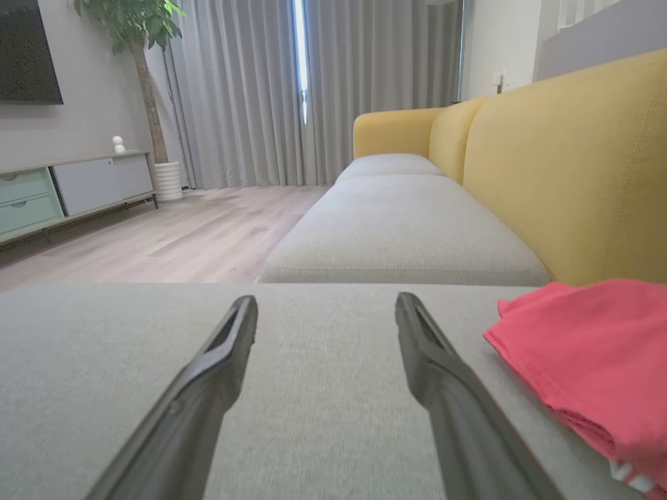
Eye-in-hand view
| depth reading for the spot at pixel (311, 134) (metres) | 3.62 |
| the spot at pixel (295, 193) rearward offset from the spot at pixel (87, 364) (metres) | 2.98 |
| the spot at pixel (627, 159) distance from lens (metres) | 0.49 |
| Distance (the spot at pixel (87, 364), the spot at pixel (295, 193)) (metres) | 3.05 |
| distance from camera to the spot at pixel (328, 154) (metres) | 3.66 |
